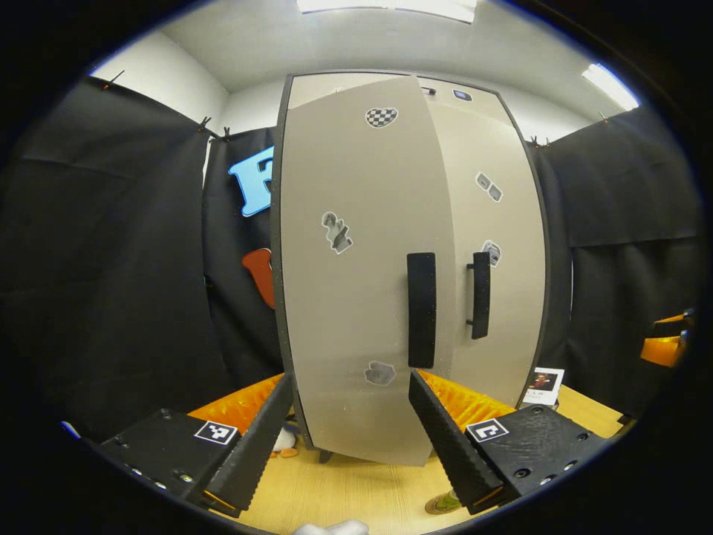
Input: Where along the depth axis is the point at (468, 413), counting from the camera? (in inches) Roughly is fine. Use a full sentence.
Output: Relative to the camera, the point at (468, 413) sits at a depth of 3in.
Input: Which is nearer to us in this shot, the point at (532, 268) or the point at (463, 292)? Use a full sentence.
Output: Between the point at (532, 268) and the point at (463, 292), the one that comes first in depth is the point at (463, 292).
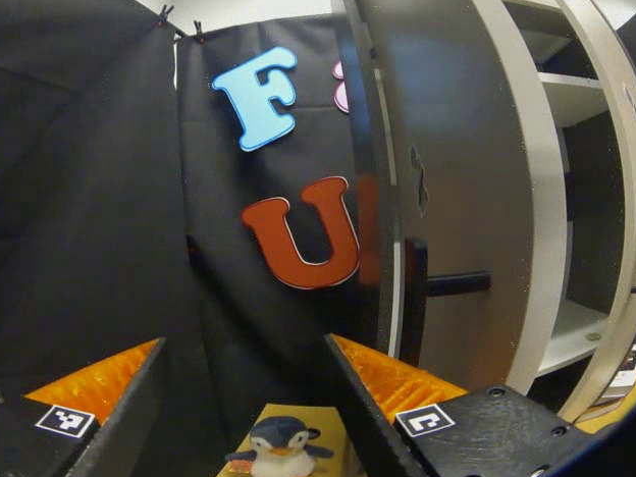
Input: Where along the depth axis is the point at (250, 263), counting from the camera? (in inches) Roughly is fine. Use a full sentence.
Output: Relative to the camera, the point at (250, 263) sits at a depth of 39in.
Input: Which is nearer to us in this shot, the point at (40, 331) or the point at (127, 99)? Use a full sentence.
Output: Between the point at (40, 331) and the point at (127, 99), the one that comes first in depth is the point at (40, 331).
